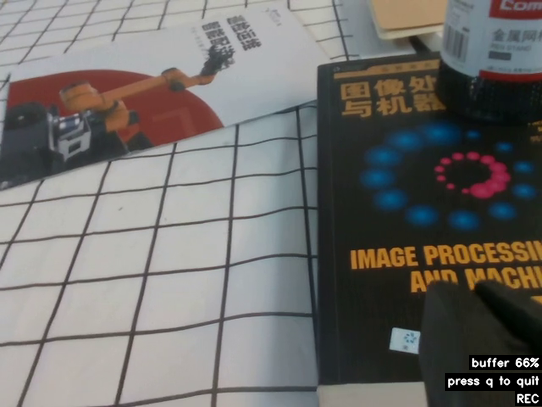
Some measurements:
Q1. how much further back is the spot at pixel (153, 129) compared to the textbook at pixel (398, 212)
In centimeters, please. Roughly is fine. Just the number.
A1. 16

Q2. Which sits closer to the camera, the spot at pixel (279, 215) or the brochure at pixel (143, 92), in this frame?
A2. spot at pixel (279, 215)

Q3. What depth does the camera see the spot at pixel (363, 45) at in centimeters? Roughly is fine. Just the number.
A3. 48

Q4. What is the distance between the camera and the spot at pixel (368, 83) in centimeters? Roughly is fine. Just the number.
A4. 36

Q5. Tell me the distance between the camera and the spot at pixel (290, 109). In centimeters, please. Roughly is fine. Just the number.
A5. 41

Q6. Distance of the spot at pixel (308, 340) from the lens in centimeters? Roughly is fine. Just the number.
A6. 25

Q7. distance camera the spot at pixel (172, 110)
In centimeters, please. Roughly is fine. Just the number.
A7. 44

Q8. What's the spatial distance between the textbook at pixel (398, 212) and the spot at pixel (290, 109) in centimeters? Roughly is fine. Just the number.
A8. 18

